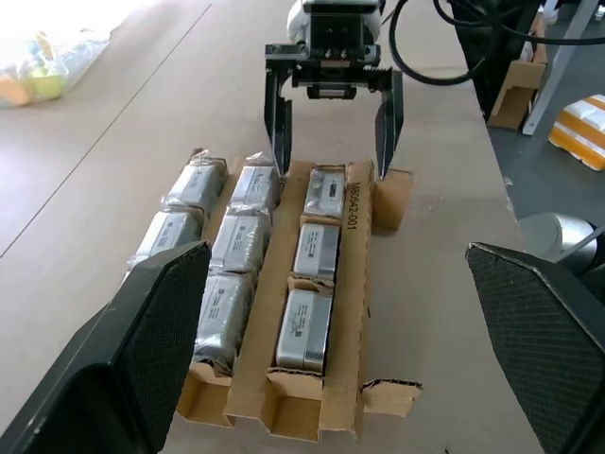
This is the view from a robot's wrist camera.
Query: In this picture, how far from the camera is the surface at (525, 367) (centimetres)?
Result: Somewhere near 7.7 cm.
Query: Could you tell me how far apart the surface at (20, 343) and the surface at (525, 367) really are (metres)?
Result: About 0.272 m apart.
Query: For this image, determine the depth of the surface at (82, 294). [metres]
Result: 0.250 m, roughly.
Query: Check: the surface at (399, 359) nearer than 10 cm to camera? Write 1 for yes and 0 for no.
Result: 0
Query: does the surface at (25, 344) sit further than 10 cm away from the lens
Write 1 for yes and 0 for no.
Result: 1
